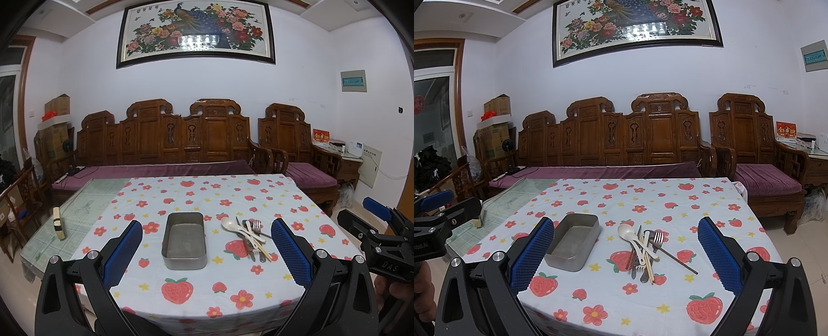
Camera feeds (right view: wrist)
Let me know the depth of the strawberry-print tablecloth at (684, 211).
0.62 meters

Let me know the depth of the white spoon at (625, 231).
0.53 meters

Let me know the depth of the metal fork at (658, 238).
0.49 meters

Let me know the depth of point (566, 189).
0.94 meters

Let me know the depth of the empty metal tin at (573, 245).
0.50 meters

